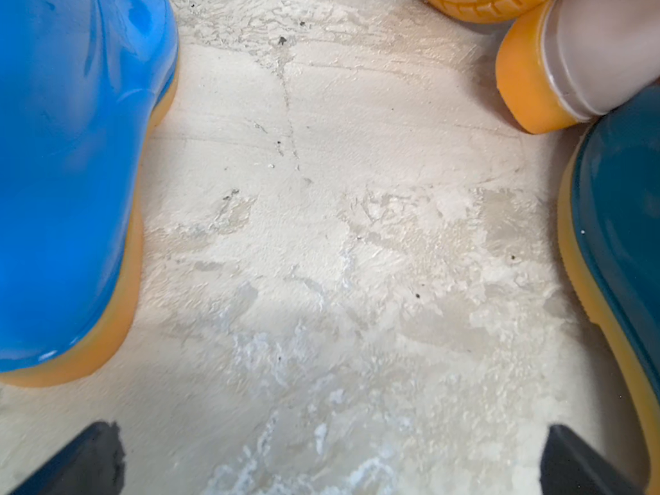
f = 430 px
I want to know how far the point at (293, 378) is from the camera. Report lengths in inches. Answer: around 6.7 inches
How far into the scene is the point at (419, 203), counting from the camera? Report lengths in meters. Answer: around 0.217 meters
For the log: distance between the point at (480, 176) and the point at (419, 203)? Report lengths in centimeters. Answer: around 4.0 centimeters
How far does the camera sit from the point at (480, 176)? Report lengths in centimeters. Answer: around 22.8 centimeters
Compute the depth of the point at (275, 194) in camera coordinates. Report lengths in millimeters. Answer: around 213 millimeters
